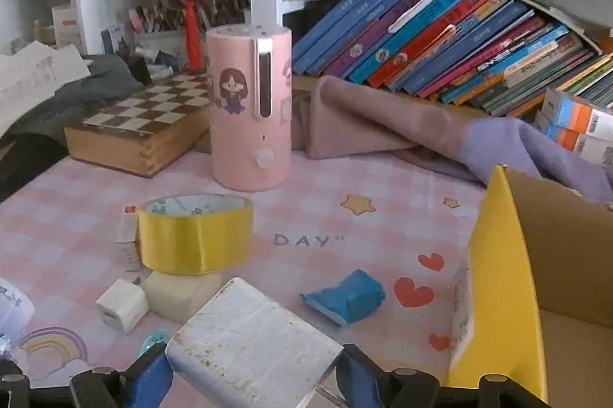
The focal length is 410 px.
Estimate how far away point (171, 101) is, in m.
0.51
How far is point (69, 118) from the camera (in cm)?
51.0
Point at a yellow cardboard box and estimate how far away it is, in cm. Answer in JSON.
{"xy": [584, 301], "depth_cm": 25.7}
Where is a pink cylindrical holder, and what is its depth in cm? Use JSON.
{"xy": [249, 60], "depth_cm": 32.9}
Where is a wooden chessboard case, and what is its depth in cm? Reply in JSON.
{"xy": [148, 130], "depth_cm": 43.1}
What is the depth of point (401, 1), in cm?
47.2
